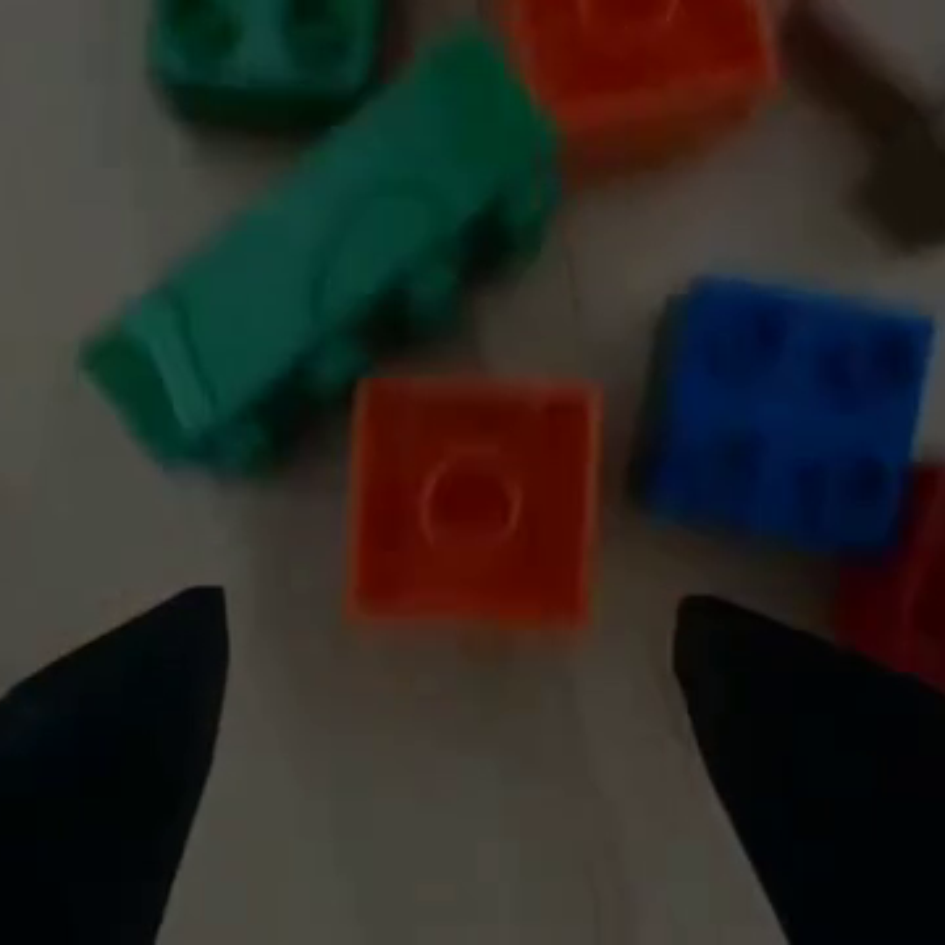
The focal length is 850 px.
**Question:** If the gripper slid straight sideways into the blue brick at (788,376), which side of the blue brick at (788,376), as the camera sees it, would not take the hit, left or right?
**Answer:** Right

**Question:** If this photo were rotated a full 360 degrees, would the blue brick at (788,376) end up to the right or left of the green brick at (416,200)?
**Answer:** Right

